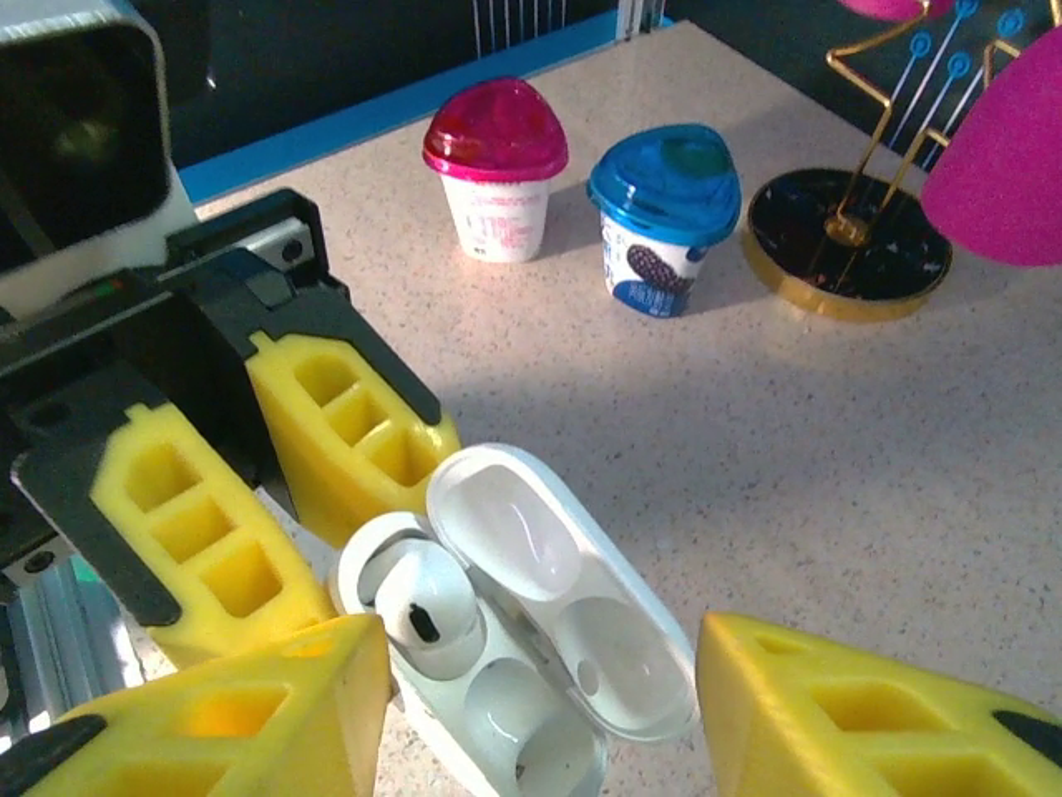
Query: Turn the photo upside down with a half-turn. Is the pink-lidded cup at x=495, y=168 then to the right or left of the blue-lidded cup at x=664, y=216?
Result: right
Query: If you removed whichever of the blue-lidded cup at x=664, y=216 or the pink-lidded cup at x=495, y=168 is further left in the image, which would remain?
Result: the blue-lidded cup
